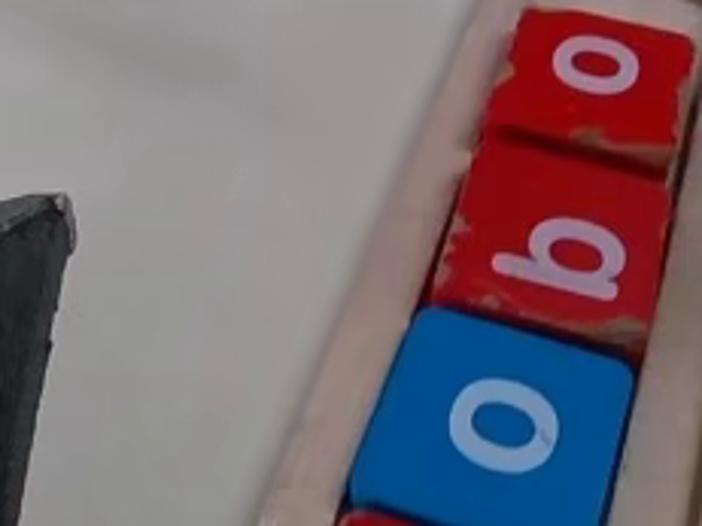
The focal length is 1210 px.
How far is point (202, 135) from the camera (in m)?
0.20
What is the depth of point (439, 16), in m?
0.22
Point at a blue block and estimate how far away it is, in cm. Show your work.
Location: (490, 445)
Edges: (382, 402), (615, 472)
Apparent span = sqrt((615 - 382)^2 + (472 - 402)^2) = 243 px
Physical span ≈ 3.1 cm
Depth = focal length * physical span / apparent span = 1210 * 3.1 / 243 = 15.4 cm
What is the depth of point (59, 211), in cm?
10.4
